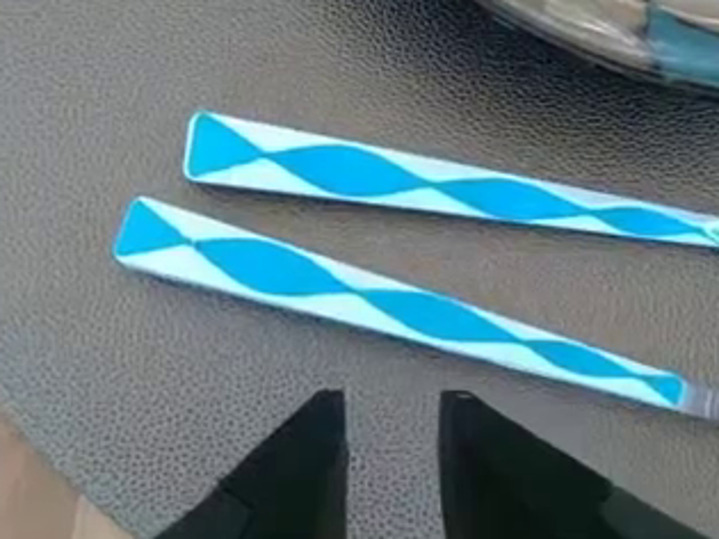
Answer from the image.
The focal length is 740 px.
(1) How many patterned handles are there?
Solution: Two handles.
(2) Find the depth of the spot at (x=398, y=314). (Unit: centimeters)
Solution: 15.9
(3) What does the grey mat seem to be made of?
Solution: It seems to be made of leather or a leather-like material.
(4) Given 30 cm, is the spot at (x=446, y=188) nearer the camera than that? Return a boolean.
Solution: true
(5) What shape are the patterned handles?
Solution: They are long and narrow, tapering toward the right.
(6) Not the pixel distance, the real one: how far is the spot at (x=268, y=314) from the spot at (x=446, y=188), in centimeters?
Solution: 4.8
(7) what is distance between the spot at (x=163, y=213) and the spot at (x=398, y=314)
(Unit: centimeters)
Solution: 5.5
